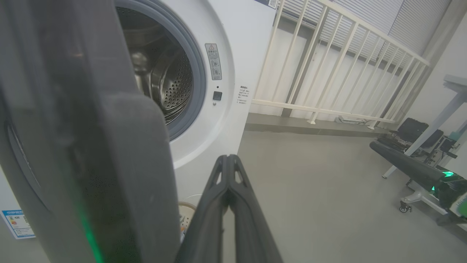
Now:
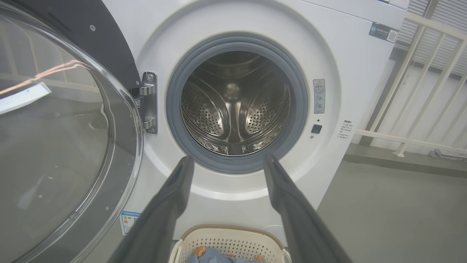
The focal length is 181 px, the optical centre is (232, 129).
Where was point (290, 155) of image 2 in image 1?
[197, 124]
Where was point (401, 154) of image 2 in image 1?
[313, 121]
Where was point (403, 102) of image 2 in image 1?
[313, 77]
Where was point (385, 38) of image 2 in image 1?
[266, 3]
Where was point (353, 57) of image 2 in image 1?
[240, 22]
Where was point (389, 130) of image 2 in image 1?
[303, 101]
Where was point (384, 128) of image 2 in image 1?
[299, 100]
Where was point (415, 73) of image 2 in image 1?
[322, 50]
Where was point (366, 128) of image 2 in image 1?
[286, 101]
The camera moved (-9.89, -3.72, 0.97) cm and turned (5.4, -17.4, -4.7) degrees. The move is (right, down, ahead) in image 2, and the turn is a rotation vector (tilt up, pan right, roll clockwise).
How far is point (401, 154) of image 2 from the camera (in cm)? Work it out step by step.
Same point in image 1: (313, 121)
Lens distortion: too large to triangulate
Depth ≈ 130.8 cm
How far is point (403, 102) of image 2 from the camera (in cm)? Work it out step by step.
Same point in image 1: (313, 77)
Lens distortion: too large to triangulate
Depth ≈ 118.2 cm
